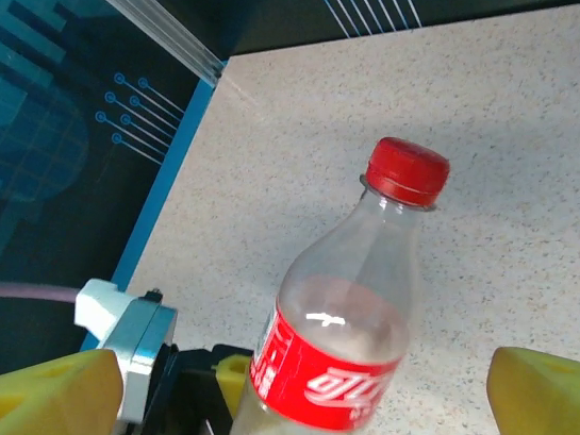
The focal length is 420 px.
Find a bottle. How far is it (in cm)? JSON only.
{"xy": [344, 329], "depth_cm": 16.7}
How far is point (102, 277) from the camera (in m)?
0.719
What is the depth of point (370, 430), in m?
0.378
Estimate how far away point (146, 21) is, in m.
0.700
